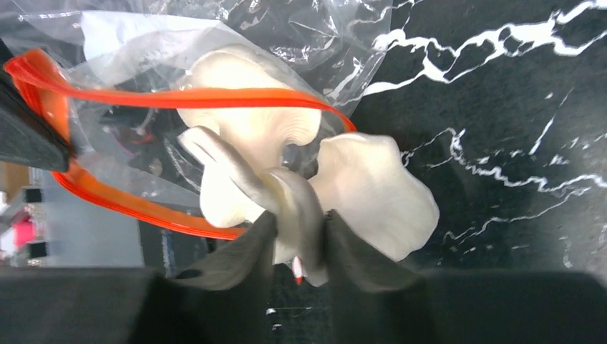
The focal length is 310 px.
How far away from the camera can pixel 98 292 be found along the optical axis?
0.107 feet

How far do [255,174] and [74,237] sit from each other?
1.730 feet

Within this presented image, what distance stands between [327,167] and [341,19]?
0.11 metres

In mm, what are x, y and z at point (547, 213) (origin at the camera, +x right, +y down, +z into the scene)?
(111, 18, 140)

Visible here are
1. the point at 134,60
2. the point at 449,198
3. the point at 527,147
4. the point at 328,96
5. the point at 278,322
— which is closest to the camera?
the point at 134,60

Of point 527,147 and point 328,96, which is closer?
point 527,147

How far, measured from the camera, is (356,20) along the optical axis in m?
0.20

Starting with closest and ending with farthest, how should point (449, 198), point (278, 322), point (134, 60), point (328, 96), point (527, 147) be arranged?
point (134, 60) → point (527, 147) → point (449, 198) → point (328, 96) → point (278, 322)

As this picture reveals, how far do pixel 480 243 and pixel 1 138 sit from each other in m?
0.21

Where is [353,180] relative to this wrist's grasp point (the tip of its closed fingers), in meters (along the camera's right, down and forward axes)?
(0.026, -0.016, 0.003)

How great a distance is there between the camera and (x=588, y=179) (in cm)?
13.2

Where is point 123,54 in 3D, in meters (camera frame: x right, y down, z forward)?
(-0.071, -0.048, 0.121)

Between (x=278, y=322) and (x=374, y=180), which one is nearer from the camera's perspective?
(x=374, y=180)

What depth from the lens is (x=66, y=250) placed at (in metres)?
0.53

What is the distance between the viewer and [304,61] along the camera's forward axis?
0.22m

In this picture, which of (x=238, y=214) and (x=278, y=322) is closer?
(x=238, y=214)

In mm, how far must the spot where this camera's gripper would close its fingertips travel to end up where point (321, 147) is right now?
36

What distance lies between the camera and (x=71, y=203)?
51.6 cm

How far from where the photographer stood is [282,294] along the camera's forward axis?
236 millimetres

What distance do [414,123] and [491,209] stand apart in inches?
2.37

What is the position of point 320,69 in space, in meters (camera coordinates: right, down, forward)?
(0.011, -0.074, 0.216)

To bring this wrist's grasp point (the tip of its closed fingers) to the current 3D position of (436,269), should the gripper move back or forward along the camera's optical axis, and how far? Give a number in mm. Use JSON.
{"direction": "forward", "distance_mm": 20}

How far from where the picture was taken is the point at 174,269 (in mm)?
328

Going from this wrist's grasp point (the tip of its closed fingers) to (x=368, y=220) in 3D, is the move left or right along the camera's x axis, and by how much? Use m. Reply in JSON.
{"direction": "right", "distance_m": 0.033}

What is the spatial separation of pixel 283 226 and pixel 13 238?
86.3 cm

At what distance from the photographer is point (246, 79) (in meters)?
0.13

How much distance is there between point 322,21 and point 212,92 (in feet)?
0.43
